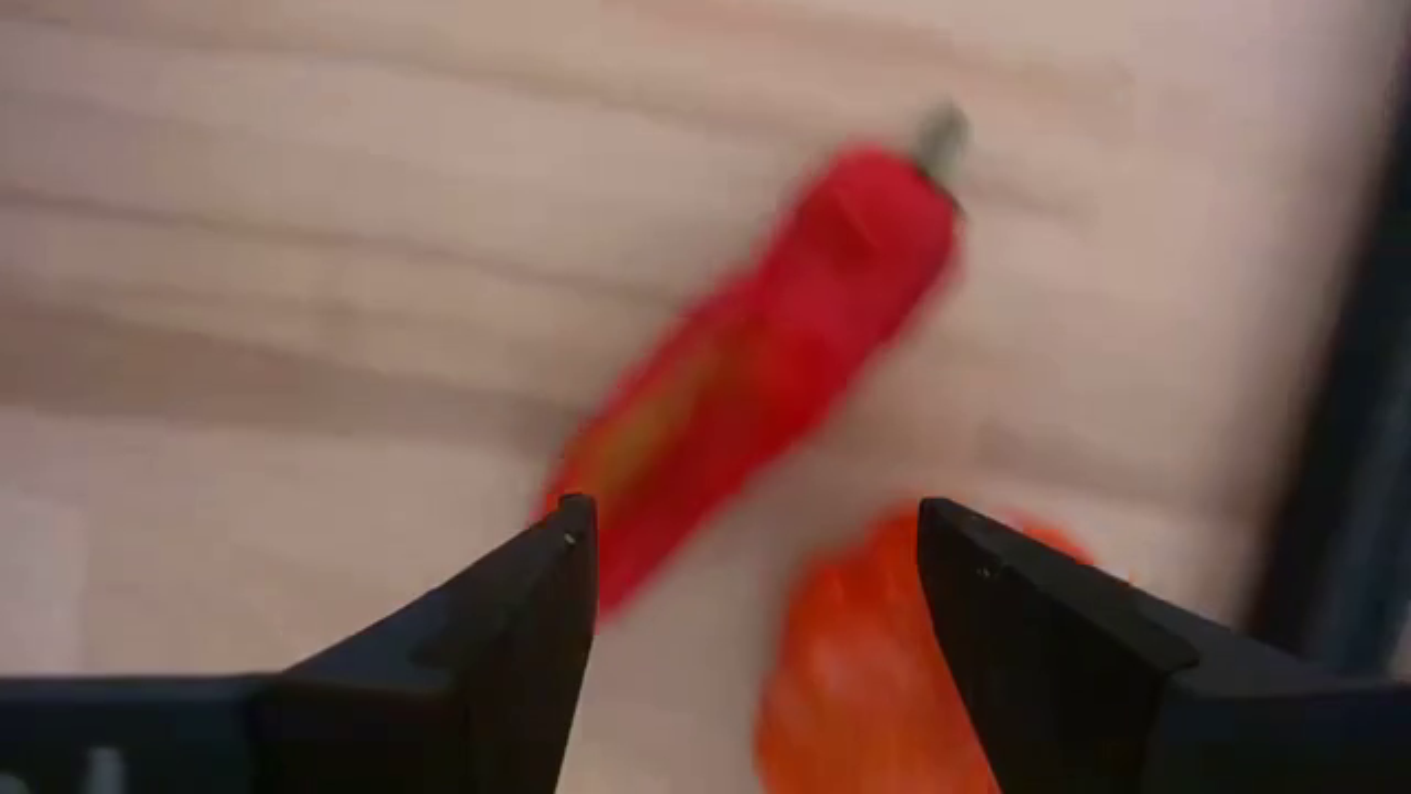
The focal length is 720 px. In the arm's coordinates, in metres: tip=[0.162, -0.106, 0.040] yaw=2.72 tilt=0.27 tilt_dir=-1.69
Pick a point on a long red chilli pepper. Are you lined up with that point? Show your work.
Long red chilli pepper: at (759, 362)
Where the gripper would land: (761, 463)
Error right in the image ≈ -0.001 m
Error up in the image ≈ 0.022 m
Image right, in the arm's axes = (cos(yaw), sin(yaw)) = (cos(2.72), sin(2.72)) = (-0.912, 0.409)
Image up, in the arm's axes = (-sin(yaw), cos(yaw)) = (-0.409, -0.912)
Move = error right × image right + error up × image up = -0.001 × (-0.912, 0.409) + 0.022 × (-0.409, -0.912) = (-0.008, -0.020) m
Target = tip + move = (0.162, -0.106) + (-0.008, -0.020) = (0.154, -0.126) m
Length of the move = √((-0.008)² + (-0.020)²) = 0.022 m
Lined up (within 0.02 m)? 0.022 ≥ 0.02, so no
